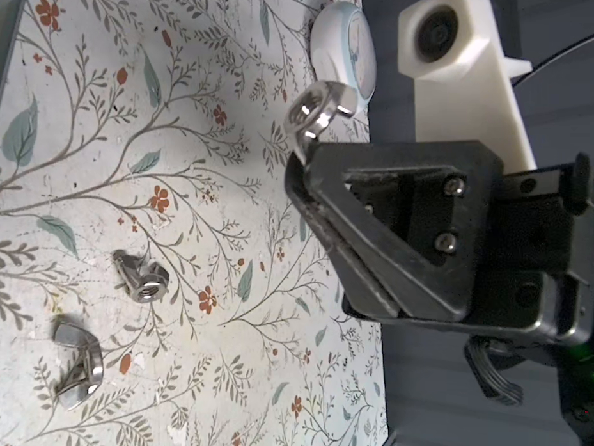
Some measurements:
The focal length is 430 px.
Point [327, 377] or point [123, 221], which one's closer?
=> point [123, 221]
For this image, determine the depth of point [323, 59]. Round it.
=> 45 cm
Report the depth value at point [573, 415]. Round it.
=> 23 cm
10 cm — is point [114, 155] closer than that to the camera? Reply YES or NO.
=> NO
